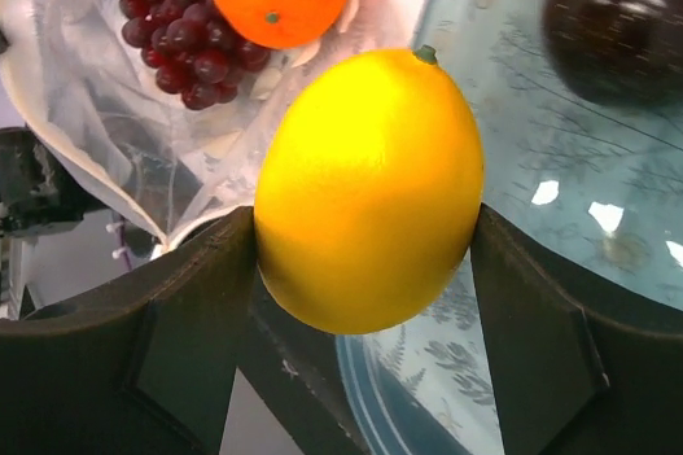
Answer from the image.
Tap the lemon on its right side, camera view. Does the lemon end up farther or closer, relative to the dark round fruit seen at (647, 17)?
farther
Counting objects from the left edge of the photo, would the dark round fruit seen at (647, 17) be counted before the lemon?
no
In a NumPy image array indexed as img[row, col] with row 0 at the top, is the row index of the lemon smaller than that of the dark round fruit seen at (647, 17)?
no
